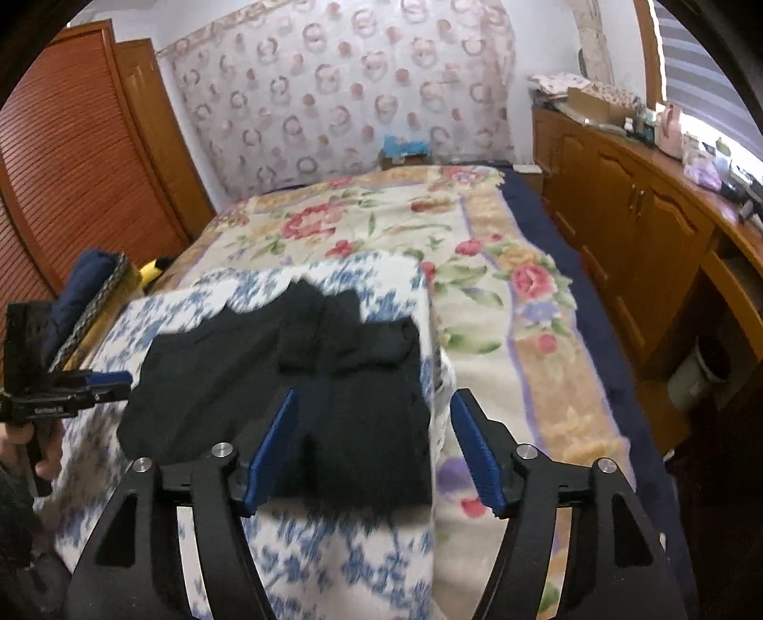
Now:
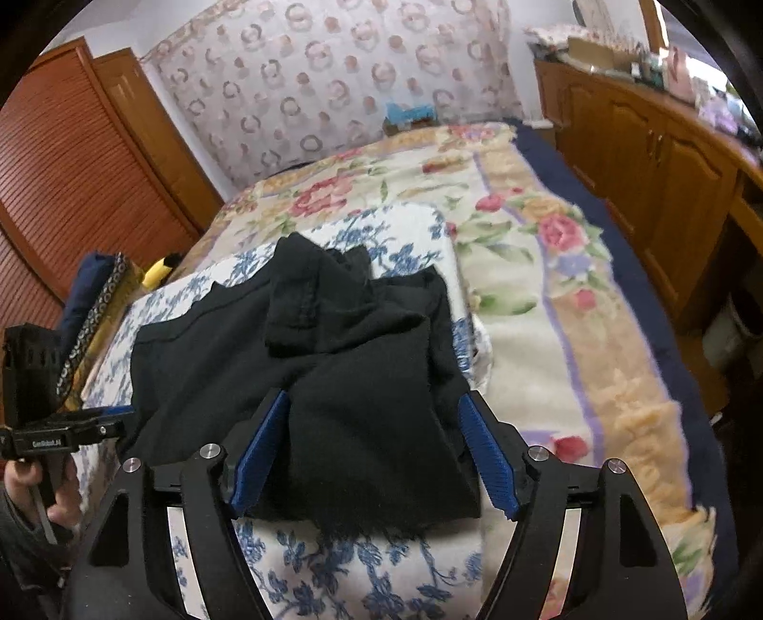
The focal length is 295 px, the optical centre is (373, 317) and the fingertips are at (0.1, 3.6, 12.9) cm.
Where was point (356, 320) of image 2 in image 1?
[349, 351]
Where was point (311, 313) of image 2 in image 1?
[313, 345]
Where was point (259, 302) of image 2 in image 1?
[268, 331]
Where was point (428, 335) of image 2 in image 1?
[404, 369]
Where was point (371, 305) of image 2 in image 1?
[361, 343]
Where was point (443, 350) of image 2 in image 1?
[413, 381]
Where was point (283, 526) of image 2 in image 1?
[278, 506]
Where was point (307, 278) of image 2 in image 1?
[312, 319]
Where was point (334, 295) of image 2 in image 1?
[332, 333]
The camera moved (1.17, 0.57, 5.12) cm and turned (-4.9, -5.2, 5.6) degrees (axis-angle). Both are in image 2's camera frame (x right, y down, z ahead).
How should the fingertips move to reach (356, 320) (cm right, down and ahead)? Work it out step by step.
Same point in image 1: (349, 351)
Lens distortion: small
Without the rotation = (349, 351) rotated by (4.9, 5.2, -5.6) degrees = (378, 326)
Parallax in x = 378 - 356 = 22 px
Pixels from centre = 378 - 373 = 5 px
Depth = (focal length * move right - pixels from centre * move ahead) / parallax = (295 * 1.17 - 5 * 5.12) / 22 = (345.15 - 25.6) / 22 = 319.55 / 22 = 14.5 cm
Right of the camera = (x - centre x) * depth / focal length = (356 - 373) * 14.5 / 295 = -0.8 cm
Down from the camera = (y - centre y) * depth / focal length = (320 - 317) * 14.5 / 295 = 0.1 cm
From the fingertips = (right, down, depth) - fingertips = (-0.8, 0.1, 14.5) - (0.1, 3.6, 12.9) = (-0.9, -3.5, 1.6) cm
Is that point where the fingertips would close? no
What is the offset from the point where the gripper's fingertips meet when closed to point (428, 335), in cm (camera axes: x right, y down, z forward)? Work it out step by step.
Same point in image 1: (404, 369)
Lens distortion: small
Without the rotation = (404, 369) rotated by (4.9, 5.2, -5.6) degrees = (435, 339)
Parallax in x = 435 - 428 = 7 px, too small to triangulate
Depth by eye: about 12.7 cm
Right of the camera = (x - centre x) * depth / focal length = (428 - 373) * 12.7 / 295 = 2.4 cm
Down from the camera = (y - centre y) * depth / focal length = (335 - 317) * 12.7 / 295 = 0.8 cm
From the fingertips = (right, down, depth) - fingertips = (2.4, 0.8, 12.7) - (0.1, 3.6, 12.9) = (2.3, -2.8, -0.2) cm
Is that point where the fingertips would close? no
